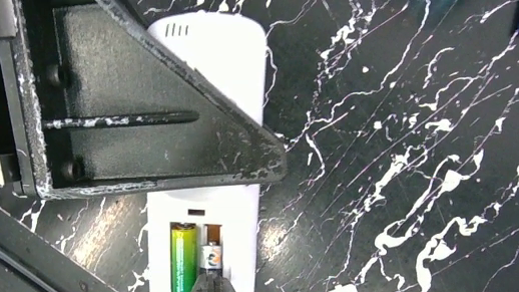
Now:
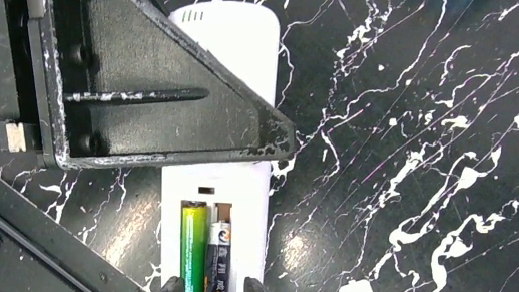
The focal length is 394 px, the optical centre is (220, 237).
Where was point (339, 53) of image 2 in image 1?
[323, 54]
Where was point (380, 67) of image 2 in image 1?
[364, 69]
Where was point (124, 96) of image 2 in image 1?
[109, 122]
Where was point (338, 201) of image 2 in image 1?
[323, 205]
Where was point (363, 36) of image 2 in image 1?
[347, 37]
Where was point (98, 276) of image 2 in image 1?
[78, 286]
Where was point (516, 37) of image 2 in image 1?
[497, 40]
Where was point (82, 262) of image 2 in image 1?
[61, 272]
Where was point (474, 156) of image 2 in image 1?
[457, 159]
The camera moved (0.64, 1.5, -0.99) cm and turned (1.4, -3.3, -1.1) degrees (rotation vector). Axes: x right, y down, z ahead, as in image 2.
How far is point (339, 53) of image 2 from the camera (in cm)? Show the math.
In image 1: (323, 54)
Lens distortion: small
With the camera's turn undone = (323, 54) rotated by (-1.4, 3.3, 1.1) degrees = (350, 65)
Parallax in y = 65 - 53 = 12 px
Pixels from centre = 65 - 237 = -172 px
Depth = (focal length * move down - pixels from centre * move ahead) / parallax = (394 * 1.5 - (-172) * (-0.99)) / 12 = (591 - 170.28) / 12 = 420.72 / 12 = 35.1 cm
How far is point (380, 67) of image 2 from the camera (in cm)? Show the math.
In image 1: (364, 69)
Lens distortion: small
With the camera's turn undone = (364, 69) rotated by (-1.4, 3.3, 1.1) degrees = (392, 80)
Parallax in y = 80 - 67 = 13 px
Pixels from centre = 80 - 237 = -157 px
Depth = (focal length * move down - pixels from centre * move ahead) / parallax = (394 * 1.5 - (-157) * (-0.99)) / 13 = (591 - 155.43) / 13 = 435.57 / 13 = 33.5 cm
